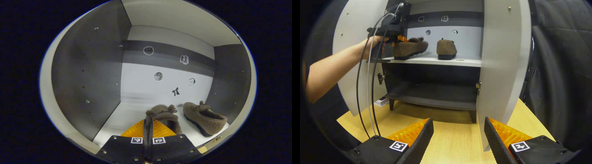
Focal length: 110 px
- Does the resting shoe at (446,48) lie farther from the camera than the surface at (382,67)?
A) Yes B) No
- B
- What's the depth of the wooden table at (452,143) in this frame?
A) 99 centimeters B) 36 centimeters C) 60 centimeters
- B
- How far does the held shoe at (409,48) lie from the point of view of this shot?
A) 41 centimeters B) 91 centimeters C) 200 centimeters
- A
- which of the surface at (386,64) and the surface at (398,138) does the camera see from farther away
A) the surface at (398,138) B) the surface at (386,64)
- B
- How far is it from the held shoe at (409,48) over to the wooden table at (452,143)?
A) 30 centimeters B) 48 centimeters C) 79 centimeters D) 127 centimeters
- B
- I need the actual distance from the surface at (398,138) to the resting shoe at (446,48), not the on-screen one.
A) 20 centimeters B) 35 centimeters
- B
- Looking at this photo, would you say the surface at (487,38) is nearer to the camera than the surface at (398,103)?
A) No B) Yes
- B
